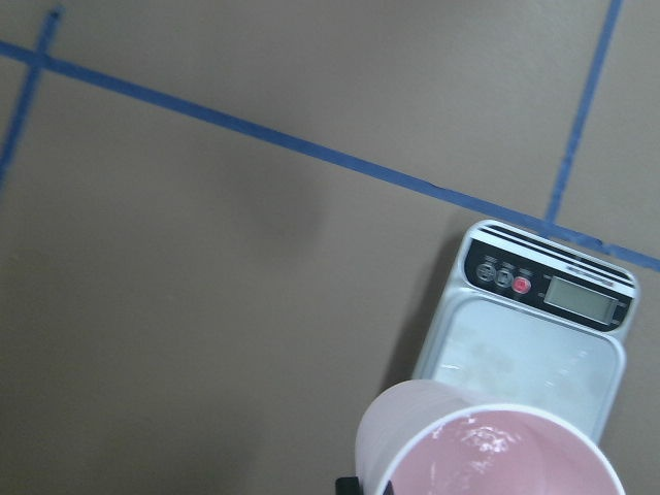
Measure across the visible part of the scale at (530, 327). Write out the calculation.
True span ≈ 14.5 cm
Opposite edges: (442, 295), (624, 359)
Span in pixels = √((624 - 442)² + (359 - 295)²) = 193 px
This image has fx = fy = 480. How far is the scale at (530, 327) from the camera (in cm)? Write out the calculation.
Depth = focal length × true span / span in pixels = 480 × 14.5 / 193 = 36.1 cm
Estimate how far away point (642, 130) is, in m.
0.383
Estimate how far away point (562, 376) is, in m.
0.355
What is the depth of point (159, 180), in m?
0.351
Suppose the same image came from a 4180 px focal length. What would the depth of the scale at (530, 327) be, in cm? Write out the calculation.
Depth = focal length × true span / span in pixels = 4180 × 14.5 / 193 = 314.0 cm
